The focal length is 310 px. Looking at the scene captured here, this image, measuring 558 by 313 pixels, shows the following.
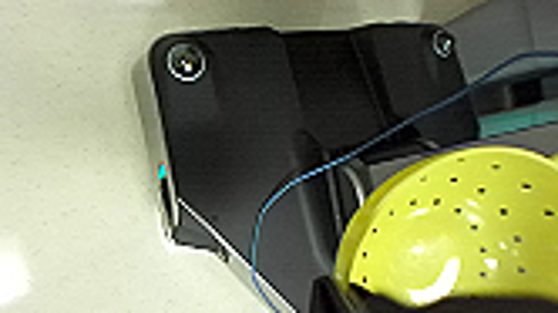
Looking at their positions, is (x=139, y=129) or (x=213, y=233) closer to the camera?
(x=213, y=233)

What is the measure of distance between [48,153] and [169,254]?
341 mm

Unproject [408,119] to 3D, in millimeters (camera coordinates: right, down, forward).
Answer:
(242, -69, 570)

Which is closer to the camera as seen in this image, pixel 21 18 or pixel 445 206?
pixel 445 206

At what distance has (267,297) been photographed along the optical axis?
0.439 m

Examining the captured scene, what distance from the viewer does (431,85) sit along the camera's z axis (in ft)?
2.100

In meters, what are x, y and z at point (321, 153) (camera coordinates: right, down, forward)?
(0.065, -0.005, 0.470)

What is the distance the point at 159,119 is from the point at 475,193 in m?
0.411

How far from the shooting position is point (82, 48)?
0.682 meters

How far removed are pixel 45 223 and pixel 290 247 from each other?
544 millimetres

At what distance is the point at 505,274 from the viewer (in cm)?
14.2

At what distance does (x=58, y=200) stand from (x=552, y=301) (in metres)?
0.789

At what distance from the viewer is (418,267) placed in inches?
5.72

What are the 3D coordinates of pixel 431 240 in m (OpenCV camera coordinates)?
(0.073, 0.040, 0.145)

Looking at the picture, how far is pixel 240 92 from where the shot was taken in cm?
48.8

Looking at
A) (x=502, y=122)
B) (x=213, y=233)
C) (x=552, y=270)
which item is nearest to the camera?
(x=552, y=270)

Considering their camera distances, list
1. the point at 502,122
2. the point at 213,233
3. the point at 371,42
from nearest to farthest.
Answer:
the point at 213,233
the point at 371,42
the point at 502,122

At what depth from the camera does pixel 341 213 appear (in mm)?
459

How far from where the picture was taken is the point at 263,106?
0.494 meters

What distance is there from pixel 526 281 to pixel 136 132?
28.65 inches

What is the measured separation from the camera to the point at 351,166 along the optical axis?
43.5 centimetres

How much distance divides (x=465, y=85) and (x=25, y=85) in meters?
0.952

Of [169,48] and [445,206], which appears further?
[169,48]
